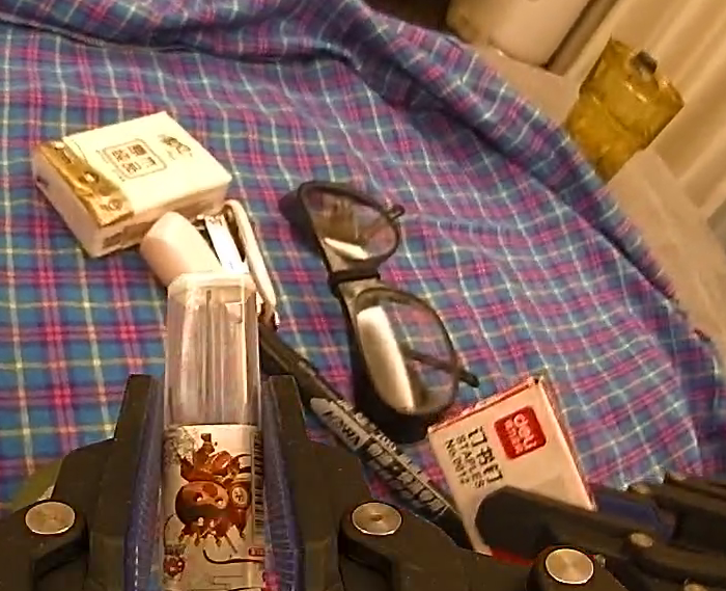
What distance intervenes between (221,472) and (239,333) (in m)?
0.028

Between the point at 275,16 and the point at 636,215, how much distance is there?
381 millimetres

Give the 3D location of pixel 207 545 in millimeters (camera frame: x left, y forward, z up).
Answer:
(25, 102, -44)

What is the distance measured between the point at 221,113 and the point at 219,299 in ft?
0.774

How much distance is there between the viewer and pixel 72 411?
207 mm

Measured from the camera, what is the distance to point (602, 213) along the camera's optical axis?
43.2cm

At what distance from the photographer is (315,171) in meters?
0.357

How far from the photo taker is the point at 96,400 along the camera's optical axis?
21.5 centimetres

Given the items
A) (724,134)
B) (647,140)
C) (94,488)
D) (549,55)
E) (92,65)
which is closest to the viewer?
(94,488)

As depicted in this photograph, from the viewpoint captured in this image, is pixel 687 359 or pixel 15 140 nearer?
pixel 15 140

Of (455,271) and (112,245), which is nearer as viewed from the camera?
(112,245)

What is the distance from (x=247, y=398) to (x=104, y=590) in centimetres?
5.3

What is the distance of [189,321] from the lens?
0.121 metres

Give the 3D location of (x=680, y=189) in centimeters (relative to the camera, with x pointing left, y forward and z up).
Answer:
(-38.3, 68.7, 11.1)

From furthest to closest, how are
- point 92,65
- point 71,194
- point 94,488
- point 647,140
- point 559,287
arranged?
point 647,140, point 559,287, point 92,65, point 71,194, point 94,488

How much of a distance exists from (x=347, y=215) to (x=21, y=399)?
0.184 m

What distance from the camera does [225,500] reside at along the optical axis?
10.6 cm

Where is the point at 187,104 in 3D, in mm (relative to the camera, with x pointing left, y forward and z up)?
(93, 327, 104)

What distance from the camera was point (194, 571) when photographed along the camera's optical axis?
0.101m

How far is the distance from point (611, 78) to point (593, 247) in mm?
162

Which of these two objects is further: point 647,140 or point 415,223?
point 647,140

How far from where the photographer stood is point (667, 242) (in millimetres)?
570

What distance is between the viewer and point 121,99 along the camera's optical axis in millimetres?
303
